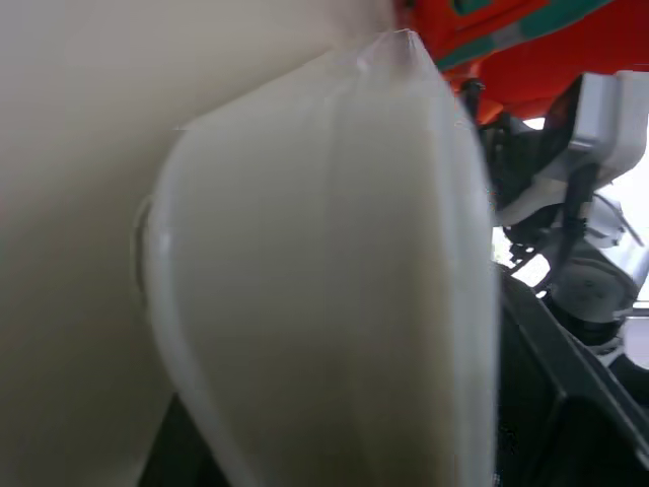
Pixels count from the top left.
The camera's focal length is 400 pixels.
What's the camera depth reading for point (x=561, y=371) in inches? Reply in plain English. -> Point (x=561, y=371) appears at a camera distance of 2.4 inches.
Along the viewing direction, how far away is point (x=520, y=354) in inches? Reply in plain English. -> Along the camera's viewing axis, point (x=520, y=354) is 2.6 inches out.
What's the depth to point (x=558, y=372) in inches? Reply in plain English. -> As far as I can tell, point (x=558, y=372) is 2.4 inches from the camera.
